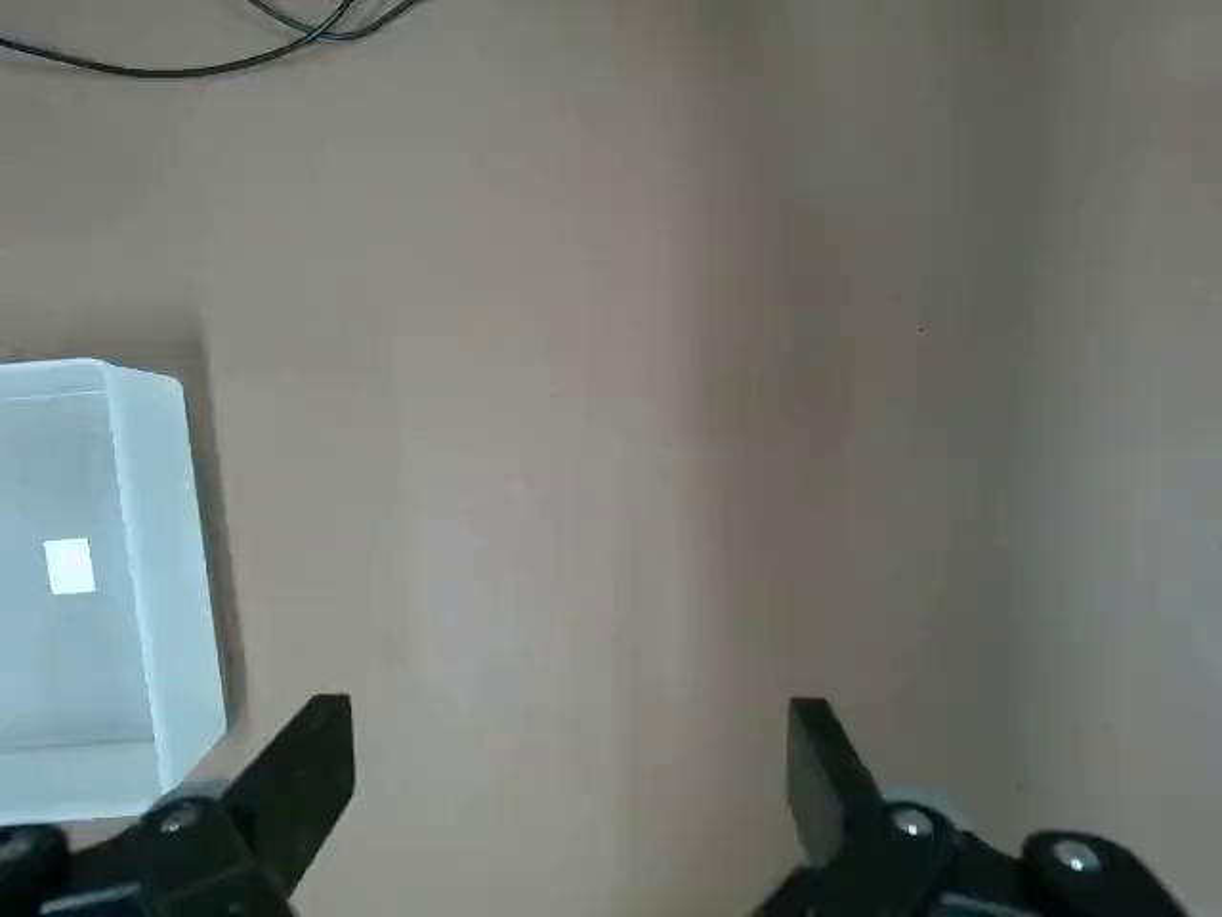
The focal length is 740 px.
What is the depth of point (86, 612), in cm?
61.5
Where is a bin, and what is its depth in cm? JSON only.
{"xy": [84, 553], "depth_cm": 61.1}
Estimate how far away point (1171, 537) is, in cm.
60.4
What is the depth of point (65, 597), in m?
0.614
